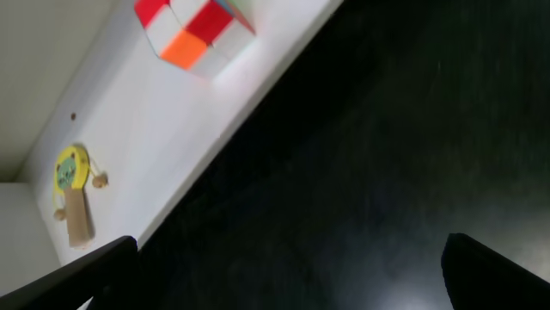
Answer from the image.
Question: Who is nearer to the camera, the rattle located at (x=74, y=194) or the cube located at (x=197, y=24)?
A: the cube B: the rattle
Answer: A: the cube

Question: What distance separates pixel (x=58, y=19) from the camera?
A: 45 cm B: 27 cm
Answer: B: 27 cm

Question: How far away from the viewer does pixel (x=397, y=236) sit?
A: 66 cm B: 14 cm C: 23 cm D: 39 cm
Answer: C: 23 cm

